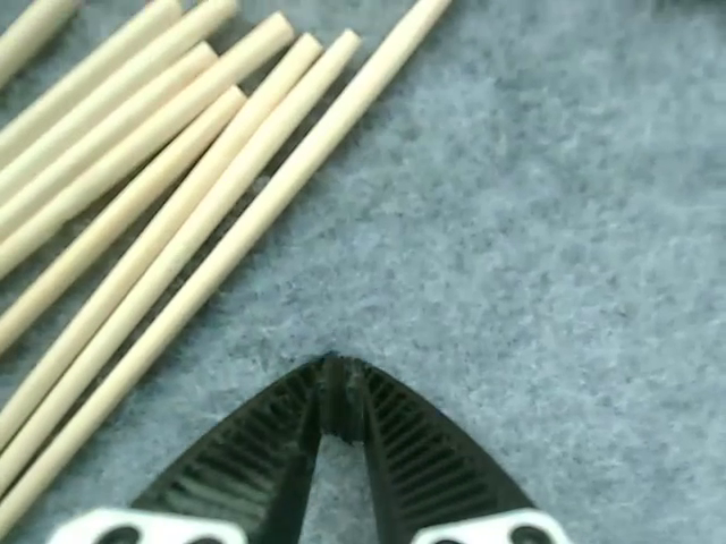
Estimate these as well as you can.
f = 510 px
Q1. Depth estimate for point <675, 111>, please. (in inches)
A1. Around 4.2 in.

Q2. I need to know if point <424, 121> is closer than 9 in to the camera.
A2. Yes

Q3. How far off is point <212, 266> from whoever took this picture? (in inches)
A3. It's 4.3 in away.

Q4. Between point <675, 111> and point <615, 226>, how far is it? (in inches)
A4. The distance is about 1.0 in.

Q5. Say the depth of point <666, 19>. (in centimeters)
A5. Roughly 10.3 cm from the viewpoint.

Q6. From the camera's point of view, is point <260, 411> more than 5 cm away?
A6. Yes

